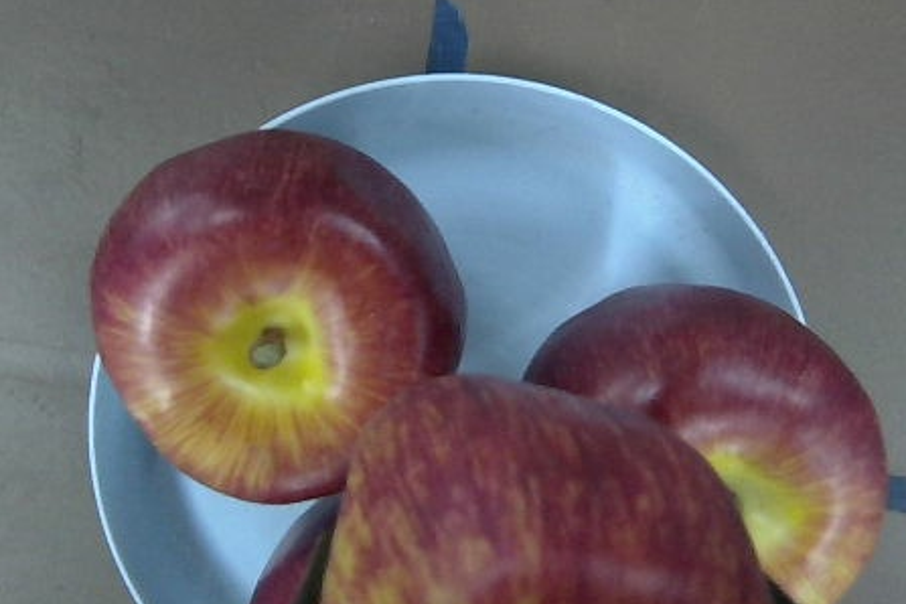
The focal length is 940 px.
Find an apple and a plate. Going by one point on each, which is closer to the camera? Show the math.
Apple: at (278, 288), depth: about 17.7 cm
Plate: at (562, 205), depth: about 23.8 cm
Depths: 17.7 < 23.8
Closer: apple
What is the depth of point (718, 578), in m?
0.12
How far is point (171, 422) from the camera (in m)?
0.18
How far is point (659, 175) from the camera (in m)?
0.23
